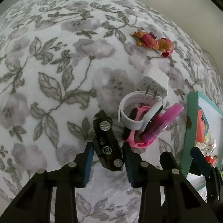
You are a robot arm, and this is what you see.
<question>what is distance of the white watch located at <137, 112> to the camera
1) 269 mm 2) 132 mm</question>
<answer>2</answer>
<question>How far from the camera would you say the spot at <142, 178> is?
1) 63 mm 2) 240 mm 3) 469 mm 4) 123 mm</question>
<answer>1</answer>
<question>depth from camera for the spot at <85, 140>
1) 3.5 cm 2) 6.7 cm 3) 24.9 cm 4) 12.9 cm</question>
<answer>4</answer>
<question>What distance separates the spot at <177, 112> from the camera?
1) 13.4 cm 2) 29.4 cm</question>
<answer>1</answer>
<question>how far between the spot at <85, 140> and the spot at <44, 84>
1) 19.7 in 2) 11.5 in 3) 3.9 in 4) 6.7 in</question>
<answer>3</answer>
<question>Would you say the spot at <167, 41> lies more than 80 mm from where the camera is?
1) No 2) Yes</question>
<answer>2</answer>
